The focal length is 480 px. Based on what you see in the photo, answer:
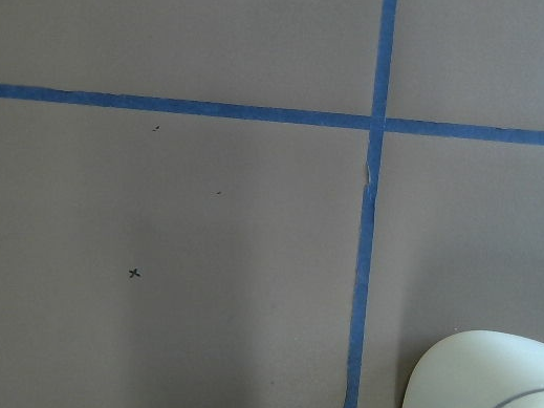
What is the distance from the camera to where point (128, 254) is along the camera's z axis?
0.358 m

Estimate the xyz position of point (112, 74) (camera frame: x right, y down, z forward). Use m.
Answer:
(-0.116, -0.094, 0.355)

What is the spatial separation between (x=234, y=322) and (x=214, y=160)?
0.389ft

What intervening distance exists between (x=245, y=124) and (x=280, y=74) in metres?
0.043

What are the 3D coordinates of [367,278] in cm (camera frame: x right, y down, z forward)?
(6.9, 5.4, 35.1)

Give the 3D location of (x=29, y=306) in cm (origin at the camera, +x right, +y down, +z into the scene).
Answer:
(-17.8, 7.5, 36.3)

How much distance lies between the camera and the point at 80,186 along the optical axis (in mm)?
358

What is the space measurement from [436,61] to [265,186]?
152 millimetres

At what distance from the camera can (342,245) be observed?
0.351 metres

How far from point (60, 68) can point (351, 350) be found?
0.295 meters

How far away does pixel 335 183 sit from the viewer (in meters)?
0.349

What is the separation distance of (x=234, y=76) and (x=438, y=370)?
0.243 metres

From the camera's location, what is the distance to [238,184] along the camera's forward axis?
1.157ft

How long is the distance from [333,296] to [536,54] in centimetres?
22.7

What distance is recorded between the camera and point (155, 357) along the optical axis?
36.0 cm

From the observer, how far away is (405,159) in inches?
13.64

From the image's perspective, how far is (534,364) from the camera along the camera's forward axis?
26.4 cm

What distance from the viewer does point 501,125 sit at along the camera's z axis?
1.124 feet
